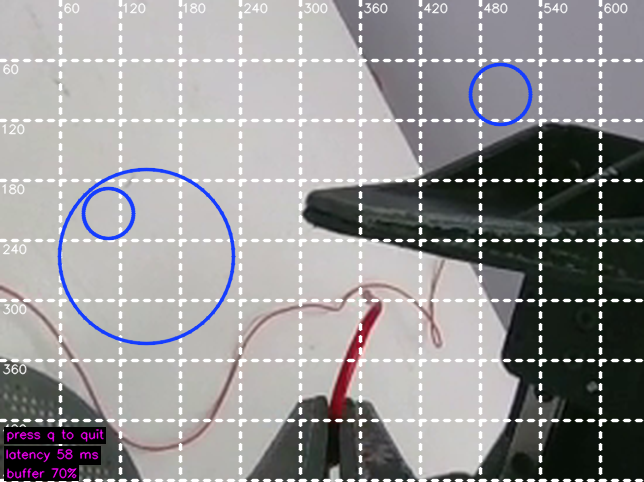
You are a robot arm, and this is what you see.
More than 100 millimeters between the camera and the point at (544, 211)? Yes.
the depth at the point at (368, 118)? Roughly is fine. 769 millimeters.
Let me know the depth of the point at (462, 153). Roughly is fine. 842 millimeters.
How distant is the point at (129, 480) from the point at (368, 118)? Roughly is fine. 415 millimeters.
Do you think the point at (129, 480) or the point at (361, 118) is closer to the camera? The point at (129, 480).
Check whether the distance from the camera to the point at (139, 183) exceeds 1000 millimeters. No.
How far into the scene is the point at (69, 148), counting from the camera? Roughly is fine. 549 millimeters.
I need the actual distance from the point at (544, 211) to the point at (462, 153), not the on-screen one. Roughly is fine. 680 millimeters.
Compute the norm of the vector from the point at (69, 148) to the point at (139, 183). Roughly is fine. 50 millimeters.
